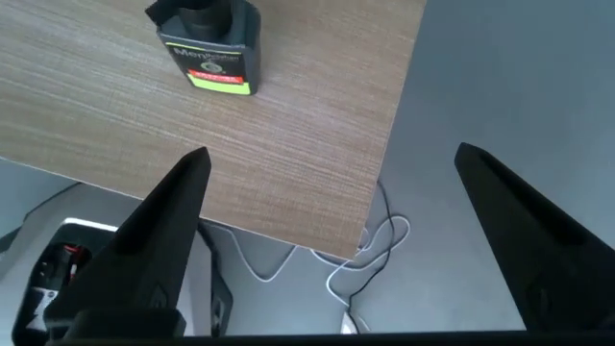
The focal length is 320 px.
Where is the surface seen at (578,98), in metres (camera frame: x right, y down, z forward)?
(1.052, -0.287, 1.206)

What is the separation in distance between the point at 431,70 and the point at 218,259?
971 millimetres

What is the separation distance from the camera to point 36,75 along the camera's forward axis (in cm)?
28.3

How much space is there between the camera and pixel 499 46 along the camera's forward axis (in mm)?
1174

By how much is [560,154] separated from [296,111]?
4.226ft

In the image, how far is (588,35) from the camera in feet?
4.083

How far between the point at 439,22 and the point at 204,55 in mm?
1172

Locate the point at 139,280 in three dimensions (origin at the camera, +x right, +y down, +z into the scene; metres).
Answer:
(-0.038, 0.024, 0.071)

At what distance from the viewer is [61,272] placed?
2.392ft

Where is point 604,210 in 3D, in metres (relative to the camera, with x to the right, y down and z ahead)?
(1.132, 0.143, 1.182)

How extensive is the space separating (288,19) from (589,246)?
0.316 meters

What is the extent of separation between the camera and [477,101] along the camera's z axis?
3.736ft

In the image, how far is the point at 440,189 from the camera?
110.0 centimetres

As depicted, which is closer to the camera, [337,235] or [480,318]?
[337,235]

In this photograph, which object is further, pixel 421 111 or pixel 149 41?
pixel 421 111

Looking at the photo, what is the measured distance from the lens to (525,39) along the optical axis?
47.00 inches

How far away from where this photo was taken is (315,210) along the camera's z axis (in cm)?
31.2

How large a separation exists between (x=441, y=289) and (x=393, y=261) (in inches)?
7.93

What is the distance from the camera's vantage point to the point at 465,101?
3.714ft

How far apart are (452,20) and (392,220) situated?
0.771 metres

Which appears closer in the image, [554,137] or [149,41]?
[149,41]
